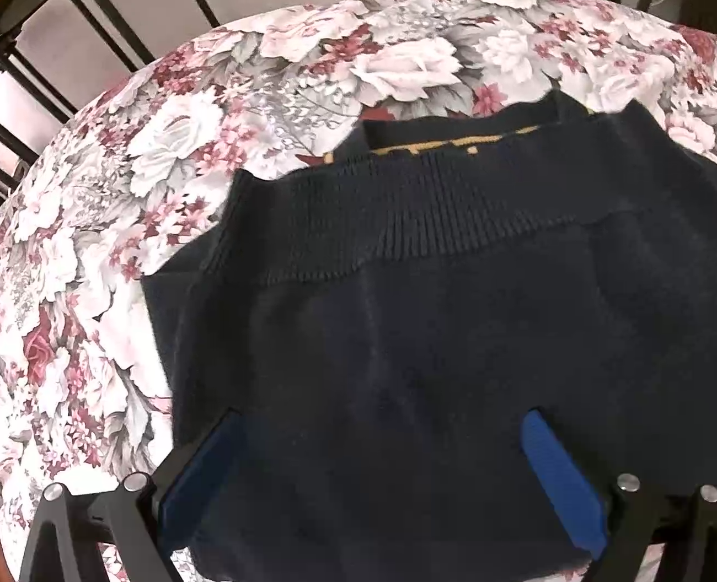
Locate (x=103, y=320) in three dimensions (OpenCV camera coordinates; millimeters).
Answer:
(-184, 17, 193)

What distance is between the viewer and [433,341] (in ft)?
0.378

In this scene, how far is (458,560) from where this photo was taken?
0.093 metres

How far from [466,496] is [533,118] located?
7.69 inches

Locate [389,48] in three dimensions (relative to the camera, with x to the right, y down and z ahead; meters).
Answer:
(0.019, -0.176, 0.200)

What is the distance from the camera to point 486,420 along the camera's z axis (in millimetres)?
104

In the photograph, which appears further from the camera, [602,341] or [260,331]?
[260,331]

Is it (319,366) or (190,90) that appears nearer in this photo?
(319,366)

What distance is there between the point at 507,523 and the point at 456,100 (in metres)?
0.221

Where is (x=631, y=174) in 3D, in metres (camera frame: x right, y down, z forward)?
(0.118, -0.055, 0.108)

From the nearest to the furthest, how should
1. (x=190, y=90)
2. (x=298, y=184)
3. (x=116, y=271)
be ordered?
(x=298, y=184) < (x=116, y=271) < (x=190, y=90)

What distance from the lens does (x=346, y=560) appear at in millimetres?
102

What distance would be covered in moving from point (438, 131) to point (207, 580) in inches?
11.30

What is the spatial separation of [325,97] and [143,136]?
17.7cm

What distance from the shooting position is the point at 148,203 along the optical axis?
225mm

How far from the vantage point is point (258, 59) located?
22.8 centimetres

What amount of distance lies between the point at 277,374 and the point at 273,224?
0.074 m

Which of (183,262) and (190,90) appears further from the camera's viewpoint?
(190,90)

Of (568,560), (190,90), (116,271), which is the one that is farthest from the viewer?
(190,90)

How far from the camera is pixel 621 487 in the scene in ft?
0.154

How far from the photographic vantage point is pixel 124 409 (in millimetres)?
177

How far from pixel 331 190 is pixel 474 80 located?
4.68 inches

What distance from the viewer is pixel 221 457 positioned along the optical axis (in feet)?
0.289
